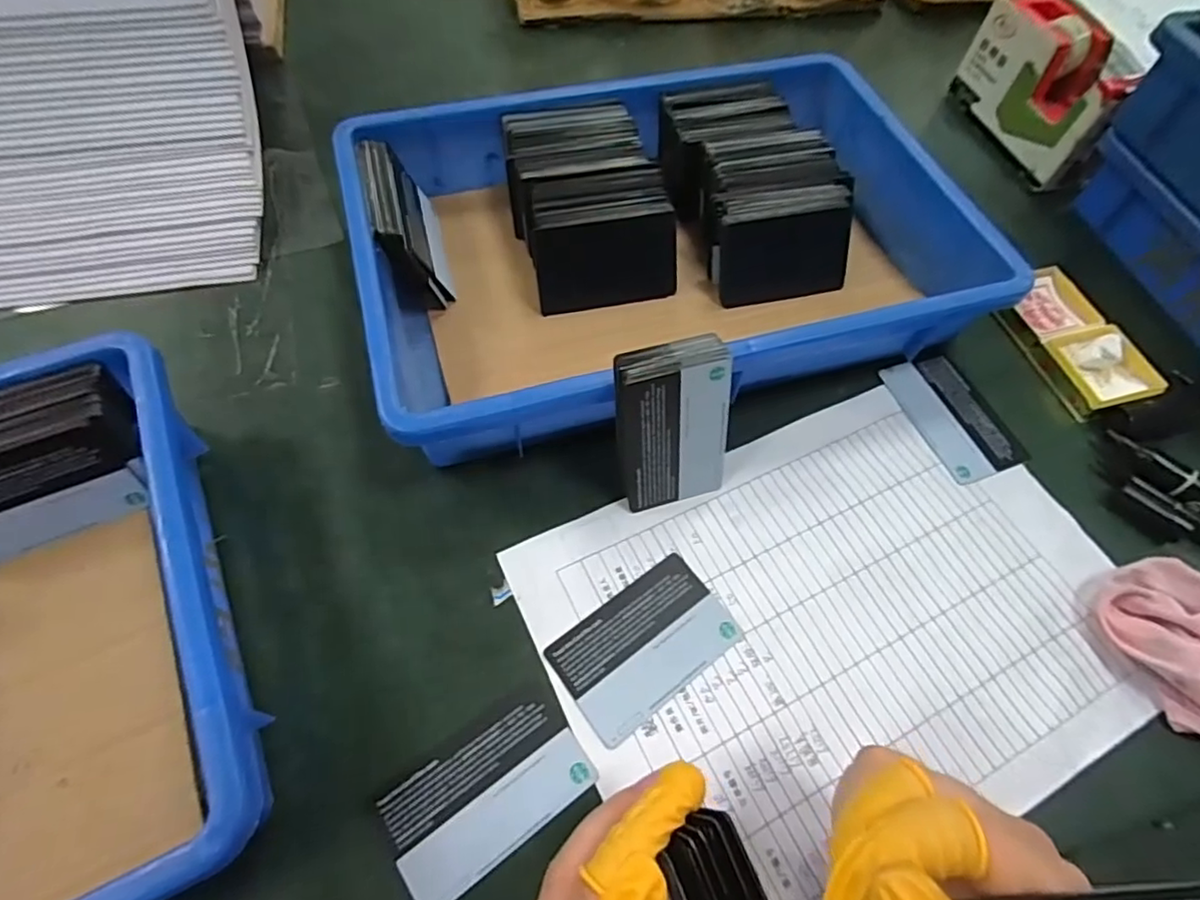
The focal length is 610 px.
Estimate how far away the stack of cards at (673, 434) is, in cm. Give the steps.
Opposite edges: (673, 341), (673, 501)
Physical span ≈ 8.1 cm
Span in pixels = 501 - 341 = 160 px
Distance from the camera = focal length · physical span / span in pixels = 610 · 8.1 / 160 = 30.9 cm
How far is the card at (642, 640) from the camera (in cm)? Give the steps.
Opposite edges: (575, 704), (716, 596)
Physical span ≈ 8.6 cm
Span in pixels = √((716 - 575)² + (704 - 596)²) = 178 px
Distance from the camera = focal length · physical span / span in pixels = 610 · 8.6 / 178 = 29.5 cm
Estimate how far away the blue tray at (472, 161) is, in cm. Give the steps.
Opposite edges: (369, 377), (1030, 266)
Physical span ≈ 42.6 cm
Span in pixels = √((1030 - 369)² + (377 - 266)²) = 670 px
Distance from the camera = focal length · physical span / span in pixels = 610 · 42.6 / 670 = 38.8 cm
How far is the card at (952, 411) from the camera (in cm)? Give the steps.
Opposite edges: (907, 362), (995, 473)
Physical span ≈ 8.7 cm
Span in pixels = √((995 - 907)² + (473 - 362)²) = 142 px
Distance from the camera = focal length · physical span / span in pixels = 610 · 8.7 / 142 = 37.4 cm
